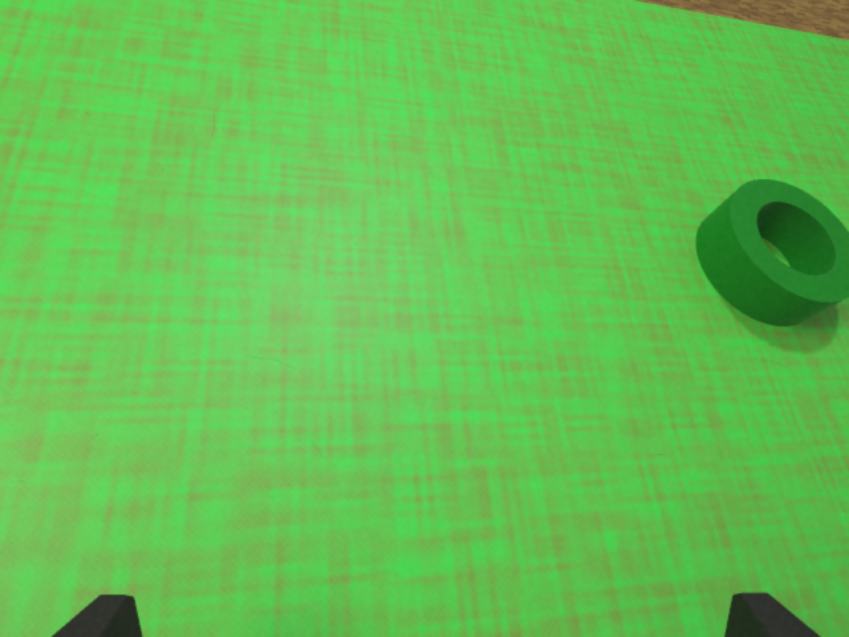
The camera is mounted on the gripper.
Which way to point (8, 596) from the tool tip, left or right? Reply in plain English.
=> Left for point (8, 596).
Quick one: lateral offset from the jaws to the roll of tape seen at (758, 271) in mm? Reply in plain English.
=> My estimate is 112 mm to the right.
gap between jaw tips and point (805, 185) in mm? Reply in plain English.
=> Close to 254 mm.
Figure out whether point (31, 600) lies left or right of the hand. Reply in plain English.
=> Left for point (31, 600).
